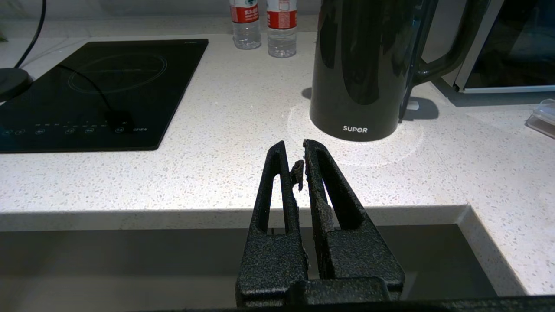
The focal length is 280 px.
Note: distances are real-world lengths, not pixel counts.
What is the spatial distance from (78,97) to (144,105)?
0.127m

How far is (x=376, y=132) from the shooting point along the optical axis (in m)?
0.381

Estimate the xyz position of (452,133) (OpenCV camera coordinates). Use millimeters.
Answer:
(253, -36, 403)

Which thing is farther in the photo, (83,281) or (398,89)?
(83,281)

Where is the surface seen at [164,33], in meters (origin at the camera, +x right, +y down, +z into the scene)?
(-0.292, -0.317, 0.702)

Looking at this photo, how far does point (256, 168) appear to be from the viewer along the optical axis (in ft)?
1.162

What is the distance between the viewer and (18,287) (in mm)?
463

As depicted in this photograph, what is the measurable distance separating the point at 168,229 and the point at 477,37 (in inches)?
19.72

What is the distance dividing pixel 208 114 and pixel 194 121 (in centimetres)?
2.6

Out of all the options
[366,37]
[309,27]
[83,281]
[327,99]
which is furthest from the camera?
[309,27]

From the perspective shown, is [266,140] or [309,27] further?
[309,27]

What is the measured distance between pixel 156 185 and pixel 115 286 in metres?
0.252

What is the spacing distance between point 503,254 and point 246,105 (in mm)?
380

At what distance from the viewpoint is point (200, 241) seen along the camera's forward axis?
37.5cm

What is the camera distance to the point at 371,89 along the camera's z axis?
0.336m

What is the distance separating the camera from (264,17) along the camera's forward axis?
2.163 feet

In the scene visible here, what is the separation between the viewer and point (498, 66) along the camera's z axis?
0.408m

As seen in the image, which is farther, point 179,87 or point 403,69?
point 179,87

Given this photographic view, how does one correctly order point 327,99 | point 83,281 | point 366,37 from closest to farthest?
point 366,37, point 327,99, point 83,281

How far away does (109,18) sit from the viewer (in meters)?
0.727

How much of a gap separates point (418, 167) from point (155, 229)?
0.346m

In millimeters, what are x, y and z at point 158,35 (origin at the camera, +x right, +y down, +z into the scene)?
(-307, -311, 698)

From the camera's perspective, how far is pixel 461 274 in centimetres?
39.0
